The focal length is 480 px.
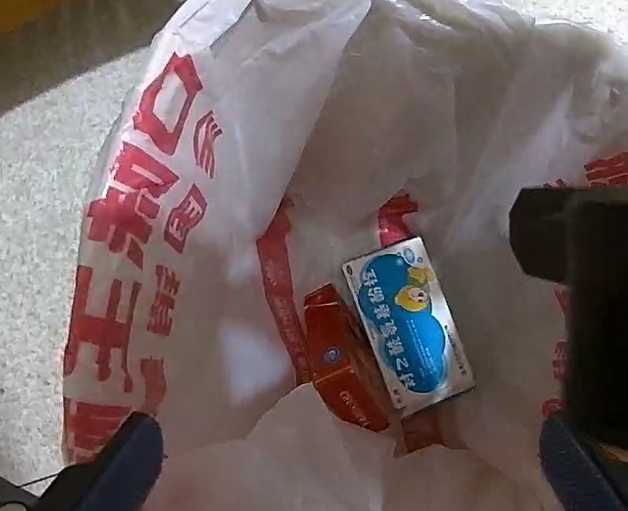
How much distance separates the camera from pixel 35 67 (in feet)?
1.254

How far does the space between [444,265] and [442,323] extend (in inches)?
1.67

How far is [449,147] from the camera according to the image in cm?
22.3

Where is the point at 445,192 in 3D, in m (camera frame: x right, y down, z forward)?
(0.076, -0.037, 0.267)

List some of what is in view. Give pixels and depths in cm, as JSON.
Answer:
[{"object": "bag", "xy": [276, 84], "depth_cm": 18.6}]

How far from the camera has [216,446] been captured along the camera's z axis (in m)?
0.168

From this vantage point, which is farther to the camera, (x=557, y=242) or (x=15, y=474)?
(x=15, y=474)

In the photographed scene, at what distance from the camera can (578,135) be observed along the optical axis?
0.189 meters

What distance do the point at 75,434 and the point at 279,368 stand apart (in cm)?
16.1

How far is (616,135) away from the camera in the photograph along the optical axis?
0.583 feet

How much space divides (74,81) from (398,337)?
359 mm

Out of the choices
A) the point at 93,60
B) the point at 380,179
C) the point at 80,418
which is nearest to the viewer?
the point at 80,418

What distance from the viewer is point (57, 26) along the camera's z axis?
1.279 ft

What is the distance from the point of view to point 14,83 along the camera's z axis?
14.92 inches

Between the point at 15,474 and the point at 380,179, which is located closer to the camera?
the point at 380,179

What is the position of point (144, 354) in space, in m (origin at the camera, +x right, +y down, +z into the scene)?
(-0.058, 0.033, 0.153)

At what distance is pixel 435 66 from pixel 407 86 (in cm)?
1.7

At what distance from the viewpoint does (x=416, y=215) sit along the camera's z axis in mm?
308
